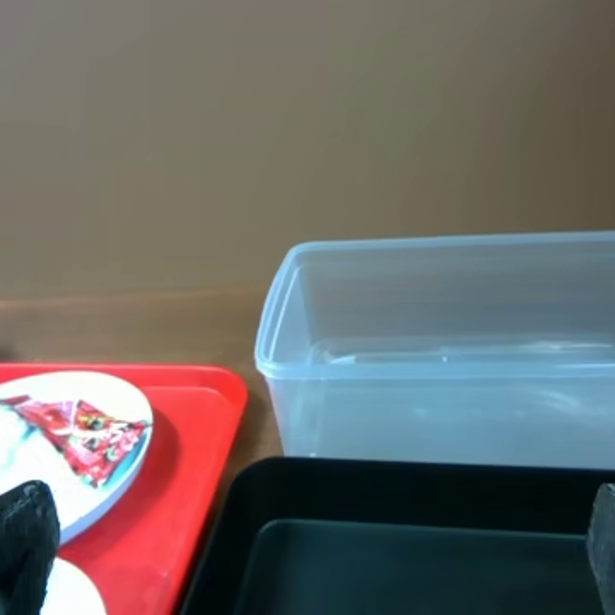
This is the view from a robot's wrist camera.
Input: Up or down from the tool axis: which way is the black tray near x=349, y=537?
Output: Move the gripper down.
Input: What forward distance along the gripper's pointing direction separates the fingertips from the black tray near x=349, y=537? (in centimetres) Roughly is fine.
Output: 16 centimetres.
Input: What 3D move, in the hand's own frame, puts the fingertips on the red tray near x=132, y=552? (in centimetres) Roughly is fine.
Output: Go 11 centimetres left, 19 centimetres down and 15 centimetres forward.
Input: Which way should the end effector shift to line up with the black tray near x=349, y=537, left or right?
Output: The answer is right.
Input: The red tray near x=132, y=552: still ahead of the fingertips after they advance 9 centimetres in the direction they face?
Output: Yes
